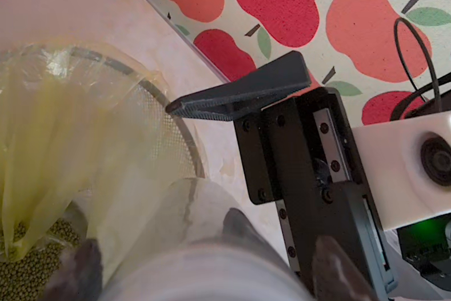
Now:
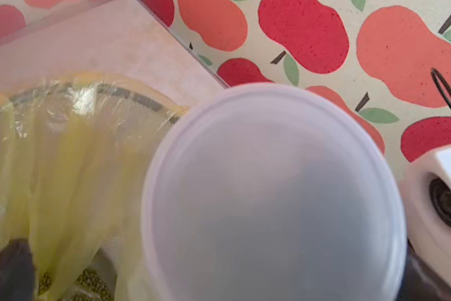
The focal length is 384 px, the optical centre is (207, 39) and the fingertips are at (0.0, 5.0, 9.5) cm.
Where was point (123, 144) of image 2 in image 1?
[94, 104]
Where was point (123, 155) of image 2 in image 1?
[94, 114]
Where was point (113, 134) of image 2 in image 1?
[85, 94]
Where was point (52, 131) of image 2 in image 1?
[27, 89]
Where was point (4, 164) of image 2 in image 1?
out of view
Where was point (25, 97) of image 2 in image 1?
[0, 56]
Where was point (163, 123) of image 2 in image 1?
[133, 86]
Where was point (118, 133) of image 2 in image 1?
[89, 93]
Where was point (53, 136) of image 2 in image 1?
[27, 94]
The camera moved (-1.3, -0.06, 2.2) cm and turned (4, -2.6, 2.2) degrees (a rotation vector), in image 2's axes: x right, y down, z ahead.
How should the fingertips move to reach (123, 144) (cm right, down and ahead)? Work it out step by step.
Match in image 1: (94, 104)
Lens distortion: small
Corrected for the turn = (94, 104) rotated by (-4, 2.6, -2.2) degrees = (114, 135)
Disparity in x = 114 − 123 = -9 px, too small to triangulate
Depth by eye ≈ 32.9 cm
Right of the camera ≈ -7.2 cm
Down from the camera ≈ 8.4 cm
From the fingertips = (right, down, depth) − fingertips = (-7.2, 8.4, 32.9) − (0.0, 5.0, 9.5) = (-7.2, 3.4, 23.4) cm
Between the fingers? no
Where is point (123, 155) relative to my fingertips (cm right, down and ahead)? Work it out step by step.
Match in image 1: (94, 114)
Lens distortion: small, but non-square pixels can throw off triangulation
Depth by eye ≈ 33.4 cm
Right of the camera ≈ -7.3 cm
Down from the camera ≈ 9.4 cm
From the fingertips = (right, down, depth) − fingertips = (-7.3, 9.4, 33.4) − (0.0, 5.0, 9.5) = (-7.3, 4.4, 23.9) cm
Between the fingers? no
